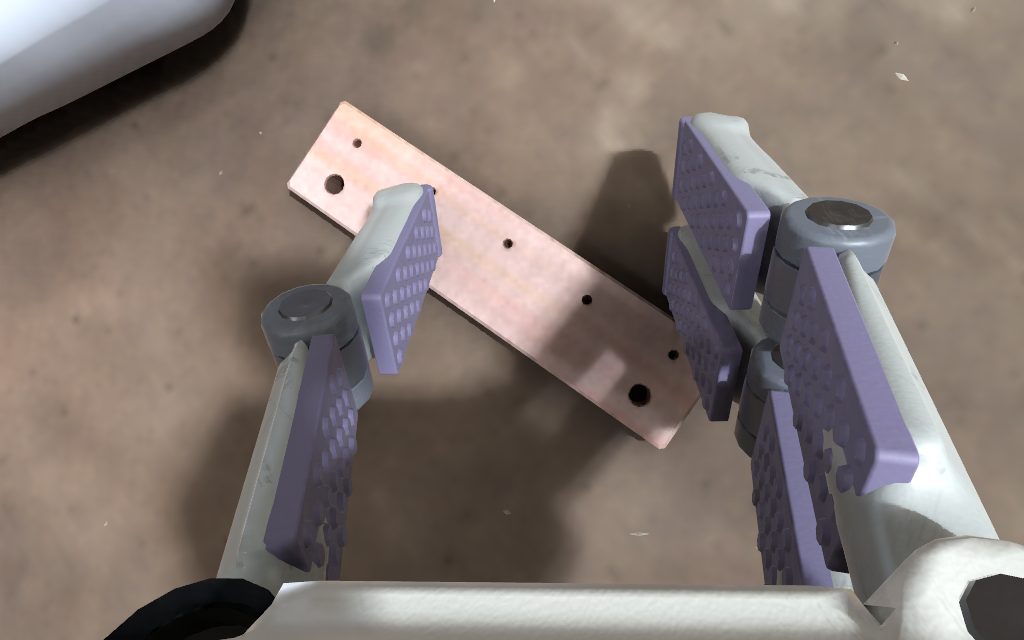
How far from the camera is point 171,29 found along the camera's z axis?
146 millimetres

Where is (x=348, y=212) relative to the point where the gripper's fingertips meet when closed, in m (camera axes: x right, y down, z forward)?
(-0.052, -0.013, 0.029)

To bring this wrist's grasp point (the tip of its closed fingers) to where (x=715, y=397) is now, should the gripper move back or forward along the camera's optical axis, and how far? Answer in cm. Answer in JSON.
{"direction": "back", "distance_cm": 1.8}

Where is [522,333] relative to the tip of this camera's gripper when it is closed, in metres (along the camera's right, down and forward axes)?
(-0.006, 0.019, 0.021)

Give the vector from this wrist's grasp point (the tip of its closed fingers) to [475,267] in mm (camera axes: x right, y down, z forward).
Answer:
(-18, 2, 23)

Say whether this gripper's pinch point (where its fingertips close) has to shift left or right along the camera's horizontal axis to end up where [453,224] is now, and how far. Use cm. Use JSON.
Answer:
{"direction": "left", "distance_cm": 2.4}

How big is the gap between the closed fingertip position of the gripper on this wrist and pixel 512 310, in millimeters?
26

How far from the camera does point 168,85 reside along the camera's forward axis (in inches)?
7.11

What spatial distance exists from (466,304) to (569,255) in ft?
0.09

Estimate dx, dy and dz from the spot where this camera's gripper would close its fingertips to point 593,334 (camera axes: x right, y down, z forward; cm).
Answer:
(1.1, 1.9, 1.8)

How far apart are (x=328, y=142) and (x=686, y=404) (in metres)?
0.11

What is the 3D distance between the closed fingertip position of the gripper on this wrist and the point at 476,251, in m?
0.03

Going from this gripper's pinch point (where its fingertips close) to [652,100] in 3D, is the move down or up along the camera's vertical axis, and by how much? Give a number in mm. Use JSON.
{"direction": "up", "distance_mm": 43}

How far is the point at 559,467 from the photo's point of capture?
15.8 cm

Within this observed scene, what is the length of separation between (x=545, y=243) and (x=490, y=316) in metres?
0.02

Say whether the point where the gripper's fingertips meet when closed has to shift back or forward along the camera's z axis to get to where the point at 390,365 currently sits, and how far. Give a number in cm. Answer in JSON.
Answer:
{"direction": "back", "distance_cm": 1.9}

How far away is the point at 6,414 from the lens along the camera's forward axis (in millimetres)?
183

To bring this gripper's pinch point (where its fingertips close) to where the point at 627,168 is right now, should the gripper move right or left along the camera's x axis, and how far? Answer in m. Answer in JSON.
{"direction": "right", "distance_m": 0.022}

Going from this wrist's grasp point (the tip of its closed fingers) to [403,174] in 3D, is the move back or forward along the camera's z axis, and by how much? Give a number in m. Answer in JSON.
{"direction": "forward", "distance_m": 0.027}

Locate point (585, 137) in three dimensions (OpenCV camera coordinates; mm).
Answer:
(20, -49, 161)
